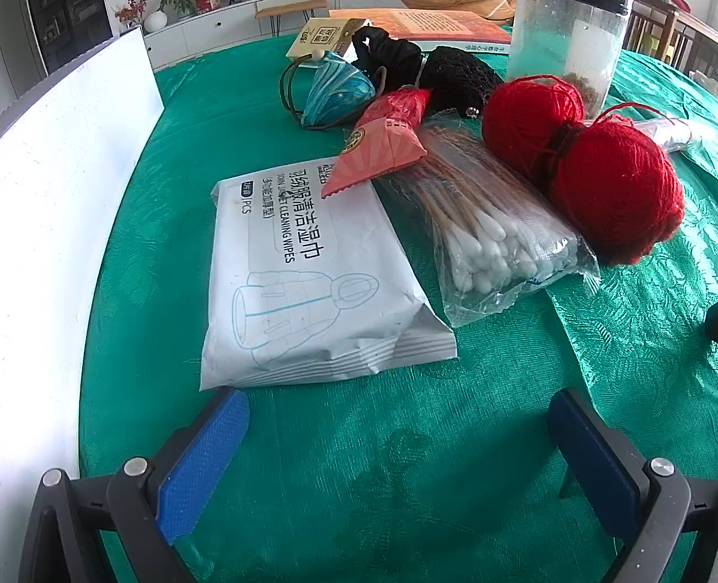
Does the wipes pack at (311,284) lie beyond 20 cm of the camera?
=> no
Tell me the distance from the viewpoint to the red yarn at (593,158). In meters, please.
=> 0.112 m
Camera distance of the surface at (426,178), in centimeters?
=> 14.0 cm
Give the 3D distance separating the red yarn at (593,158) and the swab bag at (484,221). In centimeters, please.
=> 5.7 cm
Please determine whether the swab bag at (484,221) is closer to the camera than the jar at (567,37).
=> yes
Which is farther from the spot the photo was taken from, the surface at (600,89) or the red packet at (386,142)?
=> the surface at (600,89)
